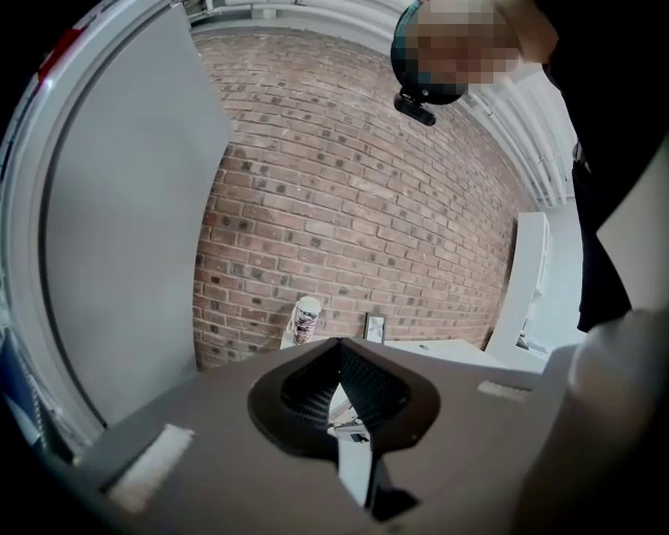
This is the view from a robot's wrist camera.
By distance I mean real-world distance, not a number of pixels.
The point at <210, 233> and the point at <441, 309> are 121.6 cm apart.
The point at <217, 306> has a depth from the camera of 55.0 cm.
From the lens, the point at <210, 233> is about 50.7 cm away.
